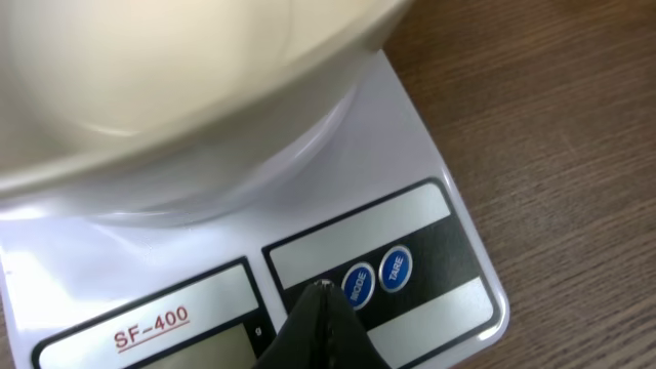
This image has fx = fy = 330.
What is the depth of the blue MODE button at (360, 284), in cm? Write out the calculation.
Actual size ≈ 1.3 cm
Endpoints: (351, 266), (368, 300)
Size in the image = √((368 - 351)² + (300 - 266)²) = 38 px
Distance from the camera = focal length × actual size / size in the image = 330 × 1.3 / 38 = 11.3 cm
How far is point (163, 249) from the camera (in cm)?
10.6
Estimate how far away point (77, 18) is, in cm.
10.9
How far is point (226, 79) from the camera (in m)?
0.107
